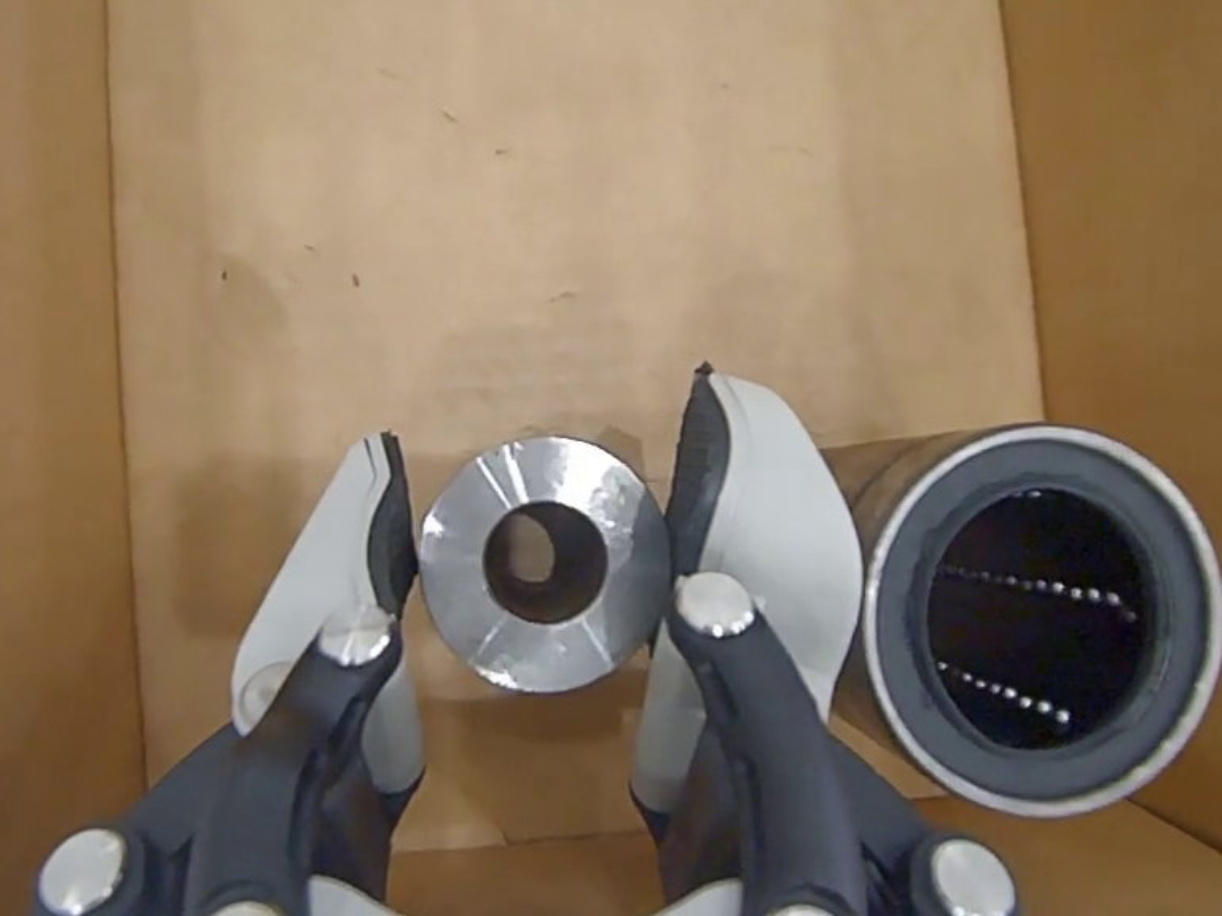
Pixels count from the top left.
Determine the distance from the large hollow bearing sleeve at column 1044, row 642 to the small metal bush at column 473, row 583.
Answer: About 8.9 centimeters
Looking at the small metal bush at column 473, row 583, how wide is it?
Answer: About 3.6 centimeters
